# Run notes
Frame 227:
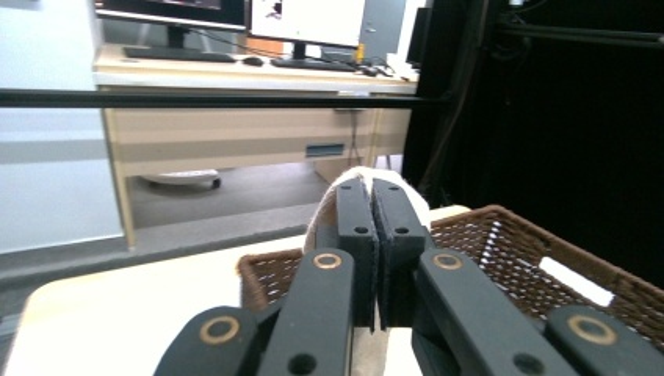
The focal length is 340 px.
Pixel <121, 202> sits 1.3 m from the camera.
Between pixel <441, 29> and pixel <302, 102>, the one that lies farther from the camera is pixel <441, 29>.
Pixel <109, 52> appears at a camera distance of 1.3 m.
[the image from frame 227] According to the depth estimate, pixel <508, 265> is 0.5 m from the camera.
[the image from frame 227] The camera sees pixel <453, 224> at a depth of 0.5 m.
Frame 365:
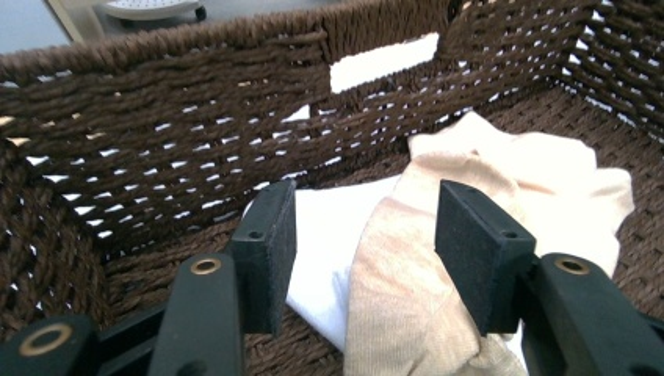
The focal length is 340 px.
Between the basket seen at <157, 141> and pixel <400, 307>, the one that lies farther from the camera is the basket seen at <157, 141>.
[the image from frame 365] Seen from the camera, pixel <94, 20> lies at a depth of 1.4 m.
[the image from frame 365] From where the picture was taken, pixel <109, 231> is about 0.2 m away.
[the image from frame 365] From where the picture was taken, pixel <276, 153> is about 0.2 m away.
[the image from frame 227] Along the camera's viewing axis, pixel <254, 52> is 1.9 m out.
